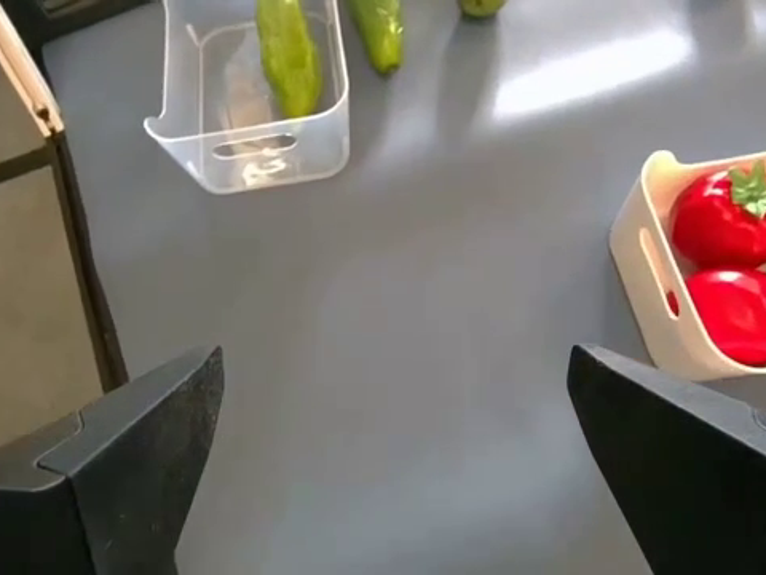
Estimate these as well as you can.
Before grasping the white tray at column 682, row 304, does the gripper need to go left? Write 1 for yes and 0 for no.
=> 0
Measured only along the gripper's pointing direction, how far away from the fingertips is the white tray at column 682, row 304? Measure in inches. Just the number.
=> 6.6
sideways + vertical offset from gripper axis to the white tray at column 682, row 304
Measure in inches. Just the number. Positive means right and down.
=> [6.6, 2.1]
